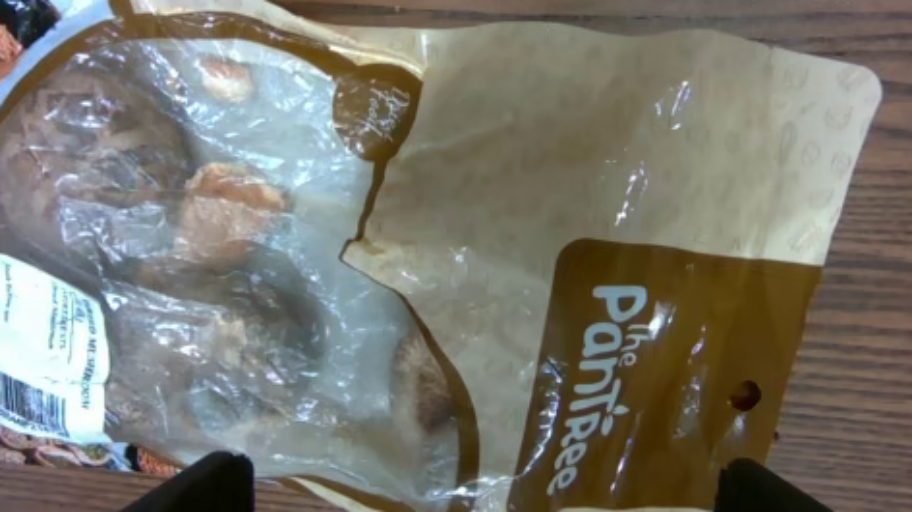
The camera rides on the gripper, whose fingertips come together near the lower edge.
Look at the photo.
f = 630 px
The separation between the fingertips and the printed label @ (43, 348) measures 12.7cm.
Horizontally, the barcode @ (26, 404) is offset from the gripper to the left.
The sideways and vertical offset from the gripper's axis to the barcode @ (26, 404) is 12.0cm left and 3.1cm down.
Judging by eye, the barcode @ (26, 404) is 16.2cm from the camera.
